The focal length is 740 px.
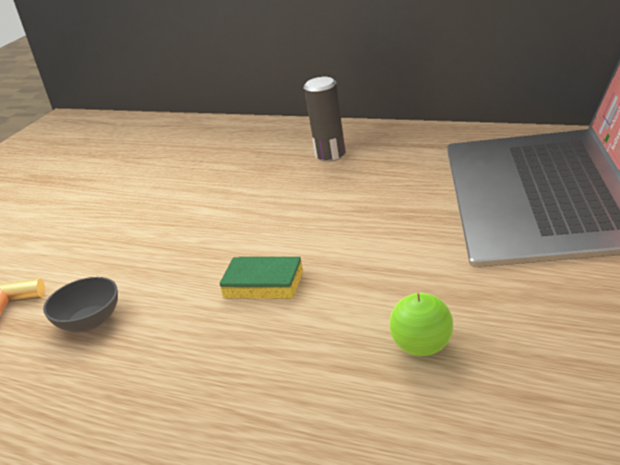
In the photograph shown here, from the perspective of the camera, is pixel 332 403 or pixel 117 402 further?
pixel 117 402

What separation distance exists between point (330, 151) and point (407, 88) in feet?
0.660

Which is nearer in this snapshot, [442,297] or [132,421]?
[132,421]

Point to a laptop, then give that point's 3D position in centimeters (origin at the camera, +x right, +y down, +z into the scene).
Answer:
[605, 162], at (43.9, -10.3, 109.3)

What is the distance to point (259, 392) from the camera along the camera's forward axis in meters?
0.810

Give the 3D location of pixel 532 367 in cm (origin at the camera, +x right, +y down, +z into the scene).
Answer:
(23.5, 14.2, 77.7)

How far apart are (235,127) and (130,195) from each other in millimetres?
279

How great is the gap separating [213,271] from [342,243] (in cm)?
18.3

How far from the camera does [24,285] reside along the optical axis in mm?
1026

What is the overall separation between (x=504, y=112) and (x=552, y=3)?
20.1 centimetres

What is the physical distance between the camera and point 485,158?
116.3 cm

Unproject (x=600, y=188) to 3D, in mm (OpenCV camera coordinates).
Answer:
(407, -61, 1033)

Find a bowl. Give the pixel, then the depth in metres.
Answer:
(82, 304), 0.996 metres

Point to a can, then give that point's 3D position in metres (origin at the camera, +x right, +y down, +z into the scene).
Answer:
[325, 119], at (0.025, -0.185, 1.218)

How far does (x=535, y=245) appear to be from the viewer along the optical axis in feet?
3.090

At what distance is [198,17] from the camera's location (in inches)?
55.98

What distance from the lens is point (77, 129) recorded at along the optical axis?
157.1 centimetres

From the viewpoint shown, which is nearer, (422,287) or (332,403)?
(332,403)

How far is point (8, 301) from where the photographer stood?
3.399ft

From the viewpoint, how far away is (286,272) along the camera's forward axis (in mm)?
954
